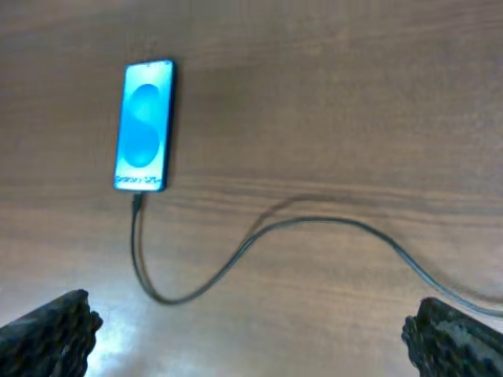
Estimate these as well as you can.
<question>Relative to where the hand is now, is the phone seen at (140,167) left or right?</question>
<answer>left</answer>
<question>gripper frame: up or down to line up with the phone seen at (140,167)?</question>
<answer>down</answer>
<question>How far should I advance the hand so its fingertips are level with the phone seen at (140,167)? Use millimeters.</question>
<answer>306 mm</answer>
